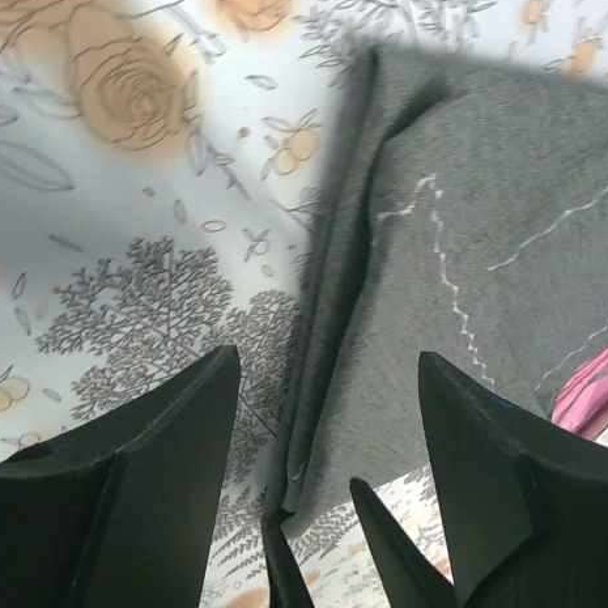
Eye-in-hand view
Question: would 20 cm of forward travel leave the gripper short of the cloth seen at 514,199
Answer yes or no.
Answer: no

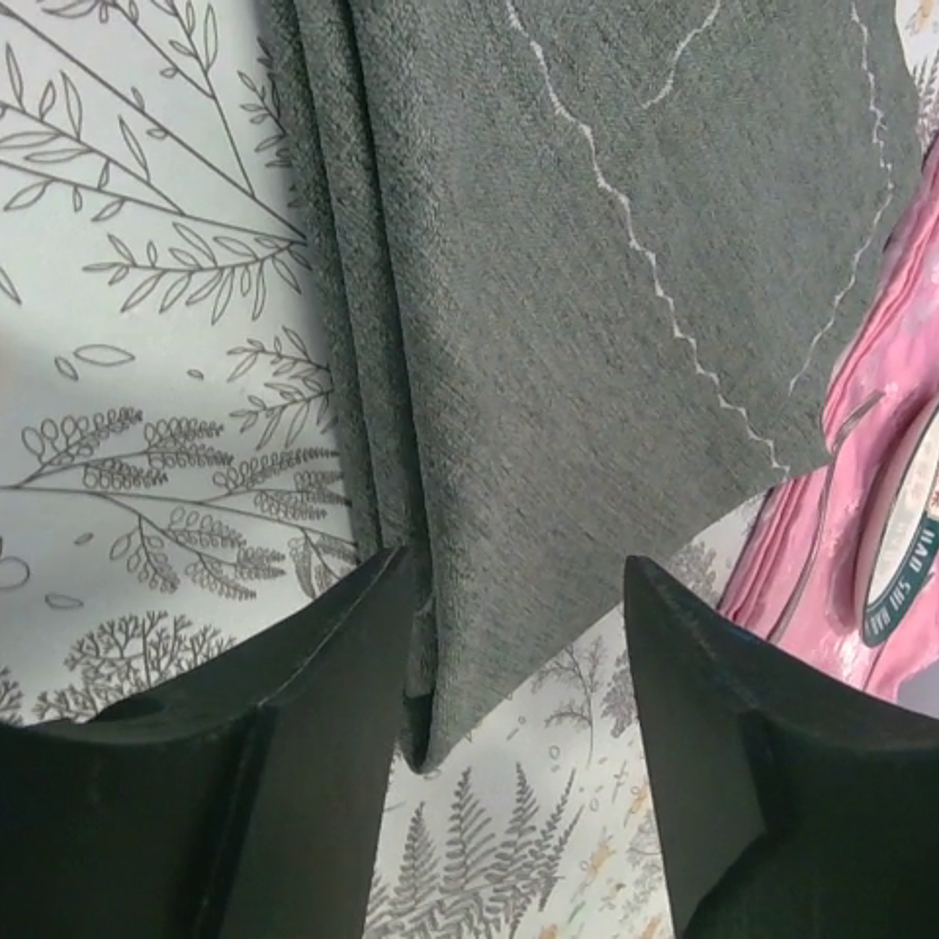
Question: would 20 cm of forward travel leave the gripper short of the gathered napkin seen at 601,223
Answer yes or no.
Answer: no

